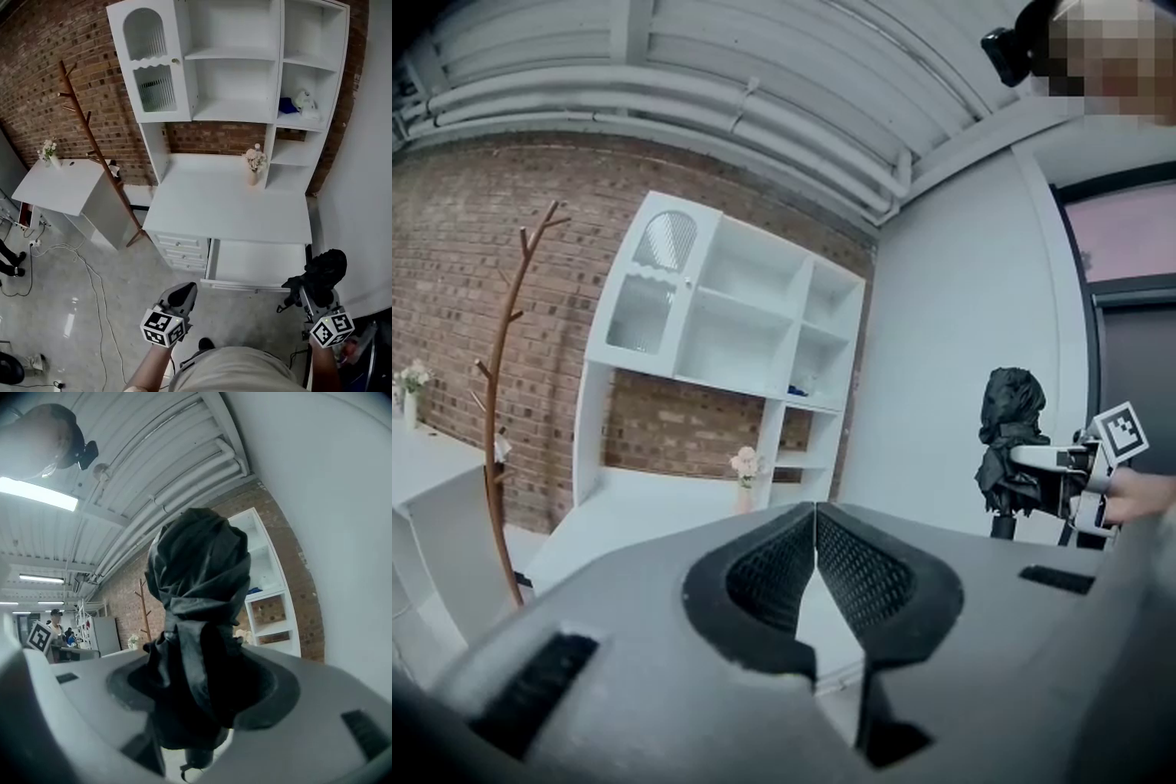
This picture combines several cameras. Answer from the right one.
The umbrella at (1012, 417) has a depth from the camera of 0.233 meters.
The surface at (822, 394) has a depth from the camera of 0.993 meters.
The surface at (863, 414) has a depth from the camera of 1.310 meters.
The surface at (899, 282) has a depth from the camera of 1.202 meters.
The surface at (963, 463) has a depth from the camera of 0.722 meters.
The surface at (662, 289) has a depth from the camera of 0.704 meters.
